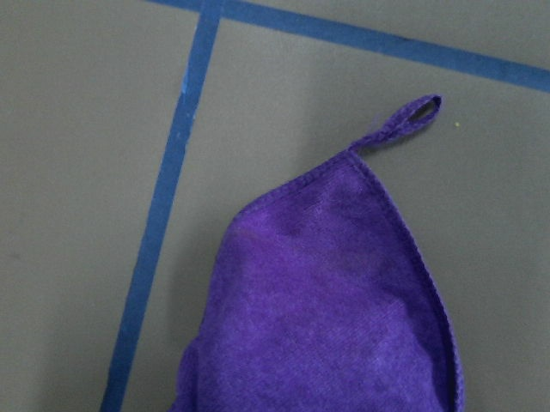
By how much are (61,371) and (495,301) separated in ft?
0.676

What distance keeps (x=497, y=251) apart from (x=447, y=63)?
9.0 centimetres

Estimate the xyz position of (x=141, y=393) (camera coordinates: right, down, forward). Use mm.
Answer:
(-64, 89, 188)

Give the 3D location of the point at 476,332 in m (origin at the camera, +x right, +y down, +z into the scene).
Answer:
(0.092, 0.059, 0.182)

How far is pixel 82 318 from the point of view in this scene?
0.189 meters

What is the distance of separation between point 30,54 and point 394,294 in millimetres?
205

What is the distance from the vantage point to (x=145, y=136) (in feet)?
0.618

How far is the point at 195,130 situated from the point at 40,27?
9.1 cm

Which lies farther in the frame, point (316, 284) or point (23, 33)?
point (23, 33)

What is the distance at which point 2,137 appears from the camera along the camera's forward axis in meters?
0.191

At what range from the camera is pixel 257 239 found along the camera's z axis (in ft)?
0.571

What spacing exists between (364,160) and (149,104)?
104 mm

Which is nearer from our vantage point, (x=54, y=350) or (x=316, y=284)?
(x=316, y=284)

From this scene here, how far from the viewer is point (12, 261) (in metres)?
0.190

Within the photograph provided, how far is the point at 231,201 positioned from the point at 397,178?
0.255 feet

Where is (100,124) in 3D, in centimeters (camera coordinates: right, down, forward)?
(-8.3, -3.8, 18.9)

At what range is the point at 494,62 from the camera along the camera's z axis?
0.598 feet

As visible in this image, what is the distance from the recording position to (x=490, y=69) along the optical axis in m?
0.182

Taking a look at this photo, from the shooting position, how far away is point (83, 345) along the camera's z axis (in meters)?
0.189

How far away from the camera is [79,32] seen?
190 millimetres
